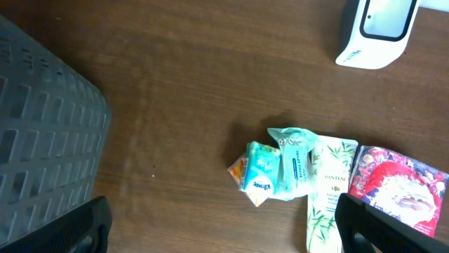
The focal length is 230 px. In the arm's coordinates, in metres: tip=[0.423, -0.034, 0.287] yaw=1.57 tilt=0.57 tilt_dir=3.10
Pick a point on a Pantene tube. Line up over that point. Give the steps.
Pantene tube: pixel (334, 150)
Going straight down, the gripper lands at: (218, 165)
Offset right in the picture ≈ 0.190 m
Offset up in the picture ≈ 0.028 m
Picture right, in the arm's axes = (cos(yaw), sin(yaw)) = (cos(1.57), sin(1.57)) = (0.001, 1.000)
Picture up, in the arm's axes = (-sin(yaw), cos(yaw)) = (-1.000, 0.001)
Move = offset right × picture right + offset up × picture up = 0.190 × (0.001, 1.000) + 0.028 × (-1.000, 0.001) = (-0.028, 0.190) m
Target = tip + move = (0.423, -0.034) + (-0.028, 0.190) = (0.395, 0.156) m
Distance to move = √((-0.028)² + 0.190²) = 0.192 m
Lined up before the move (within 0.02 m)? 0.192 ≥ 0.02, so no
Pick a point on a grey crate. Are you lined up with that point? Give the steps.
Grey crate: pixel (55, 112)
Going straight down, the gripper lands at: (218, 165)
Offset right in the picture ≈ -0.167 m
Offset up in the picture ≈ 0.061 m
Picture right, in the arm's axes = (cos(yaw), sin(yaw)) = (cos(1.57), sin(1.57)) = (0.001, 1.000)
Picture up, in the arm's axes = (-sin(yaw), cos(yaw)) = (-1.000, 0.001)
Move = offset right × picture right + offset up × picture up = -0.167 × (0.001, 1.000) + 0.061 × (-1.000, 0.001) = (-0.061, -0.167) m
Target = tip + move = (0.423, -0.034) + (-0.061, -0.167) = (0.362, -0.201) m
Distance to move = √((-0.061)² + (-0.167)²) = 0.178 m
Lined up (within 0.02 m)? 0.178 ≥ 0.02, so no
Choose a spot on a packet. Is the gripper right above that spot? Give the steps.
Packet: pixel (295, 139)
Going straight down, the gripper lands at: (218, 165)
Offset right in the picture ≈ 0.121 m
Offset up in the picture ≈ 0.044 m
Picture right, in the arm's axes = (cos(yaw), sin(yaw)) = (cos(1.57), sin(1.57)) = (0.001, 1.000)
Picture up, in the arm's axes = (-sin(yaw), cos(yaw)) = (-1.000, 0.001)
Move = offset right × picture right + offset up × picture up = 0.121 × (0.001, 1.000) + 0.044 × (-1.000, 0.001) = (-0.044, 0.121) m
Target = tip + move = (0.423, -0.034) + (-0.044, 0.121) = (0.379, 0.087) m
Distance to move = √((-0.044)² + 0.121²) = 0.129 m
Lined up (within 0.02 m)? 0.129 ≥ 0.02, so no
